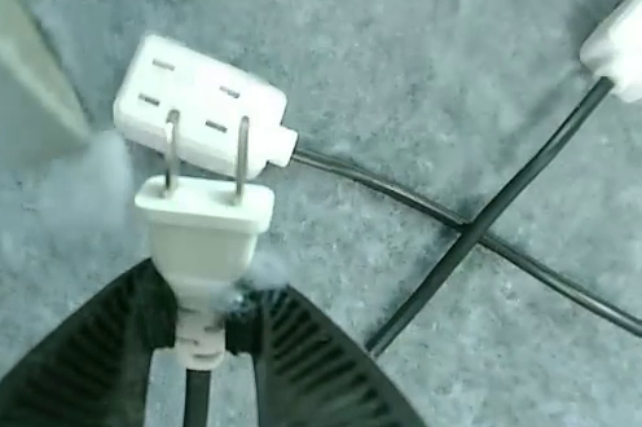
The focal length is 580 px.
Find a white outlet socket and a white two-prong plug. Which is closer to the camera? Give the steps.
White outlet socket: at (199, 106), depth: about 17.4 cm
White two-prong plug: at (203, 225), depth: about 9.8 cm
Depths: 9.8 < 17.4
Answer: white two-prong plug
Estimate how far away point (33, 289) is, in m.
0.172
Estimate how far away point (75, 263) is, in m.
0.176
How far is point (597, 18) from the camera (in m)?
0.225
